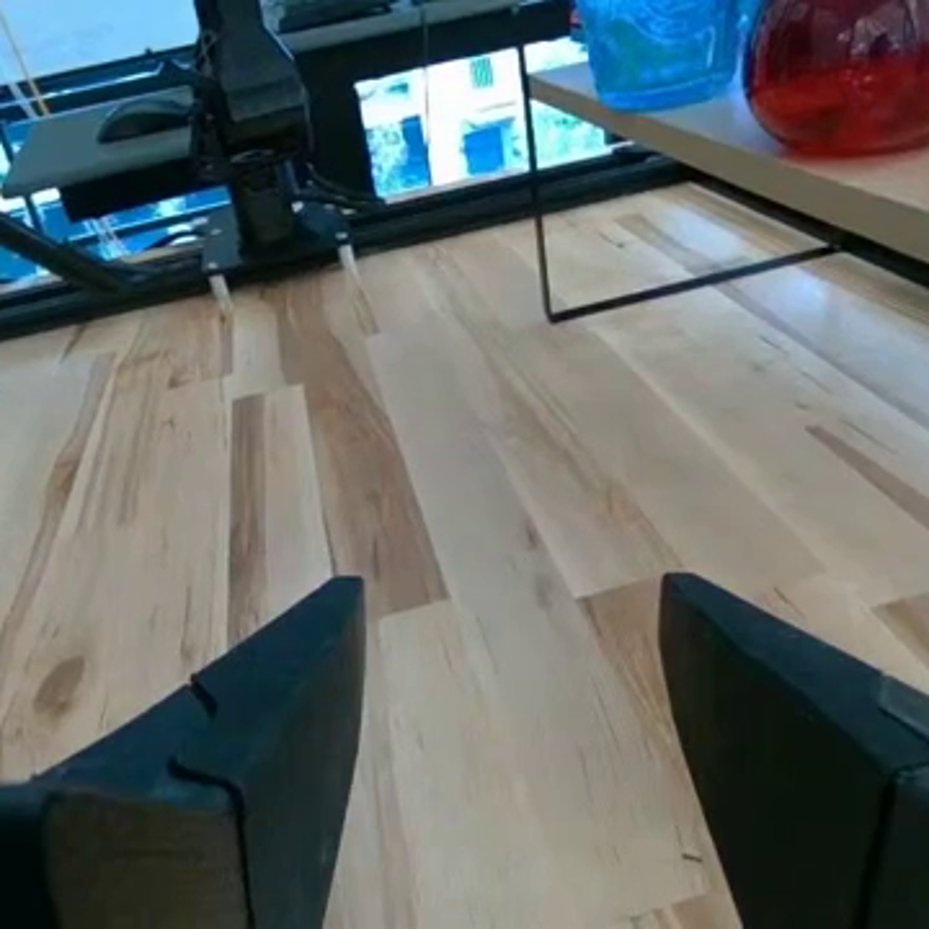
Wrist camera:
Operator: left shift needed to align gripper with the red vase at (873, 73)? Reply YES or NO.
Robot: NO
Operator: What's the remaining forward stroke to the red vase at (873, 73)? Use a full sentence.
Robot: The along-axis distance from the fingertips to the red vase at (873, 73) works out to 0.140 m.
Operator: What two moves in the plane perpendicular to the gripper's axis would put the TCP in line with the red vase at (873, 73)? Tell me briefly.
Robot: Go 0.100 m to the right and 0.075 m up.
